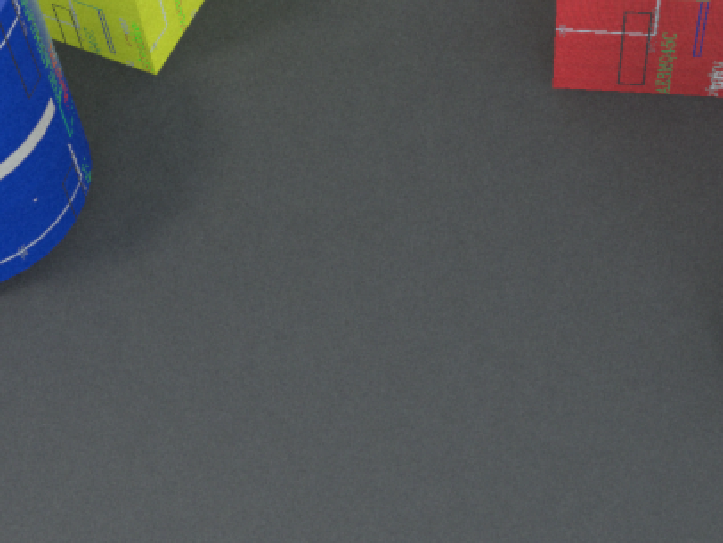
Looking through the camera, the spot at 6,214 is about 0.52m away.
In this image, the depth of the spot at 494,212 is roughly 0.55m.
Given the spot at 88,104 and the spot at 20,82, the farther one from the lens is the spot at 88,104.
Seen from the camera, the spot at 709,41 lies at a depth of 0.54m.
